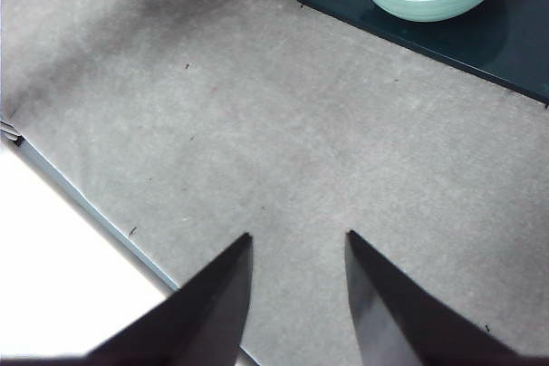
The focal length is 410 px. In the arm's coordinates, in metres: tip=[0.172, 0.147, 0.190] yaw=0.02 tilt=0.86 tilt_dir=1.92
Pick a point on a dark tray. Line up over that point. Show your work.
Dark tray: pixel (516, 40)
Where the gripper would land: (387, 295)
Gap right in the picture ~ 0.109 m
Gap up in the picture ~ 0.172 m
Picture right, in the arm's axes = (cos(yaw), sin(yaw)) = (cos(0.02), sin(0.02)) = (1.000, 0.020)
Picture up, in the arm's axes = (-sin(yaw), cos(yaw)) = (-0.020, 1.000)
Move = gap right * picture right + gap up * picture up = 0.109 * (1.000, 0.020) + 0.172 * (-0.020, 1.000) = (0.106, 0.174) m
New position = tip + move = (0.172, 0.147) + (0.106, 0.174) = (0.278, 0.321) m
Distance to move = sqrt(0.106**2 + 0.174**2) = 0.204 m
Already lined up (within 0.02 m)? 0.204 >= 0.02, so no
